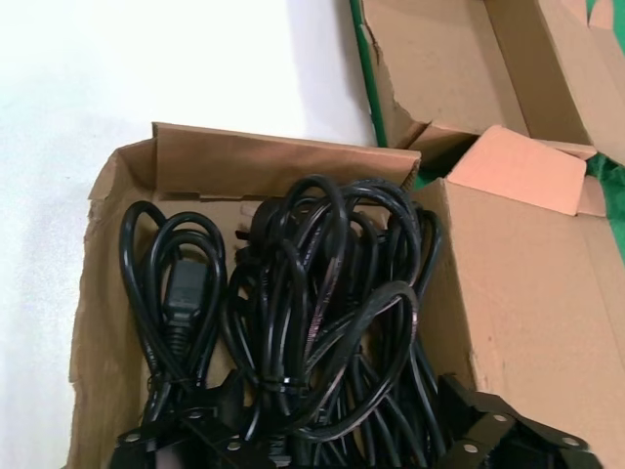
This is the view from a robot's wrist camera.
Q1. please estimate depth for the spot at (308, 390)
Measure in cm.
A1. 18.7 cm.

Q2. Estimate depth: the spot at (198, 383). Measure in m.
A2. 0.209 m.

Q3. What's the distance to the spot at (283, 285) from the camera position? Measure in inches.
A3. 7.7 in.

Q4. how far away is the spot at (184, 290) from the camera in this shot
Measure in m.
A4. 0.216 m.

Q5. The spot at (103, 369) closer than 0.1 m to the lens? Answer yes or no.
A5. No.

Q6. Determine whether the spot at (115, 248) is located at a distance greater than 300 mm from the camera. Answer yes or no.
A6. No.

